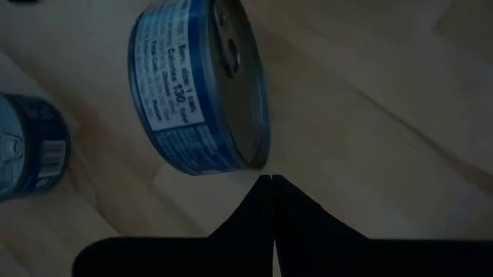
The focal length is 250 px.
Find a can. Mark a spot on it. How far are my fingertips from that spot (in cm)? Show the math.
Where the fingertips would meet: at (271, 182), depth ~ 10.9 cm
Can: at (35, 141), depth ~ 17.5 cm
Forward = object depth - fingertip depth = 17.5 - 10.9 = 6.6 cm
Right of the fingertips ~ -16.1 cm
Down from the fingertips ~ -1.7 cm
Straight-line distance = sqrt(forward**2 + right**2 + down**2) = sqrt(6.6**2 + (-16.1)**2 + (-1.7)**2) = 17.5 cm
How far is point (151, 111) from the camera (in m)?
0.09
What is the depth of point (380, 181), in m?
0.14
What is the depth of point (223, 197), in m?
0.17
